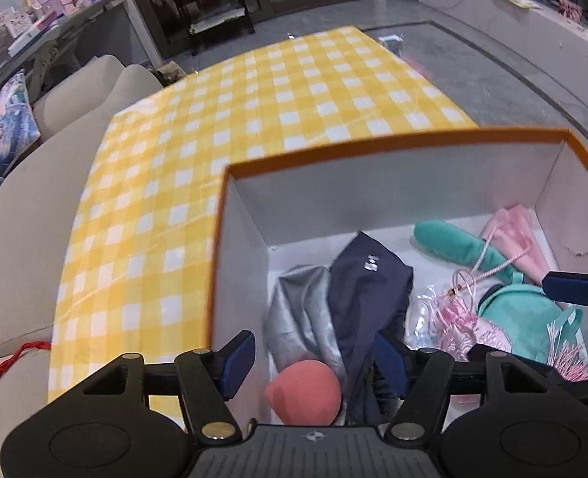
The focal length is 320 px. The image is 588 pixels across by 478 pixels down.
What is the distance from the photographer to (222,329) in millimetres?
176

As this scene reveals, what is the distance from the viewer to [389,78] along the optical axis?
0.450m

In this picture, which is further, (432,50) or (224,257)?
(432,50)

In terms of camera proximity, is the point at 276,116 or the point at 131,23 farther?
the point at 131,23

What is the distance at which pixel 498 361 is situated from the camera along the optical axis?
71 mm

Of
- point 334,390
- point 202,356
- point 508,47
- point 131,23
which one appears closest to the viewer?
point 202,356

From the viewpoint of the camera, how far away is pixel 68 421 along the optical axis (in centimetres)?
5.1

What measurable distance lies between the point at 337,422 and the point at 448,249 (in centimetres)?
16.9

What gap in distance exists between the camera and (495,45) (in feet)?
3.936

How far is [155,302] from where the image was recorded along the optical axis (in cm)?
31.9

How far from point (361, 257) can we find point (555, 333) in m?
0.158

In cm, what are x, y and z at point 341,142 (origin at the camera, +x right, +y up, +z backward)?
(3.3, 6.8, -21.9)

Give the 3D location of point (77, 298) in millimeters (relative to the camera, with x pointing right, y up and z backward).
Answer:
(-291, -73, -354)

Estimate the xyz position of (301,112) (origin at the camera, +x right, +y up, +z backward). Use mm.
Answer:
(9, 182, -439)

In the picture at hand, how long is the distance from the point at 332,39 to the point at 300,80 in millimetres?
189

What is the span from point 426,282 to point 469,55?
57.02 inches

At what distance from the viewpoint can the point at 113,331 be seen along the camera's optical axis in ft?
1.022

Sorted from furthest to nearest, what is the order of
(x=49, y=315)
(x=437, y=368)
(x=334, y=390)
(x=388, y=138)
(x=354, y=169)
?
(x=49, y=315) → (x=354, y=169) → (x=388, y=138) → (x=334, y=390) → (x=437, y=368)

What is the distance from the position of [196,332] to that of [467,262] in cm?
25.7

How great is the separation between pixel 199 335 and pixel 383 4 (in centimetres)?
233.6

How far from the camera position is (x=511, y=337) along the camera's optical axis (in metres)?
0.186

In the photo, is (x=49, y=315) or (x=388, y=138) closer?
(x=388, y=138)

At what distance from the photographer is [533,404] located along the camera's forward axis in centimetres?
5.0
